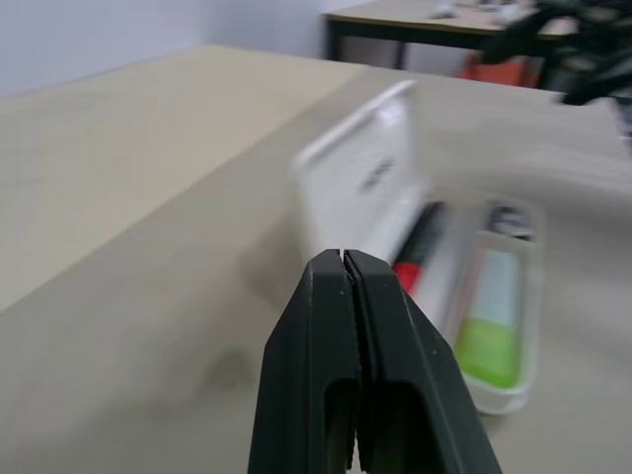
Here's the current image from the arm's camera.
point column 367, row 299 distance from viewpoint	0.070 metres.
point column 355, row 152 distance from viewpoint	0.218 metres.
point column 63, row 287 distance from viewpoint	0.250 metres.
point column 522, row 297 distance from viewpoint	0.240 metres.
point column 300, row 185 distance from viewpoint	0.171 metres.
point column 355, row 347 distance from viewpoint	0.061 metres.
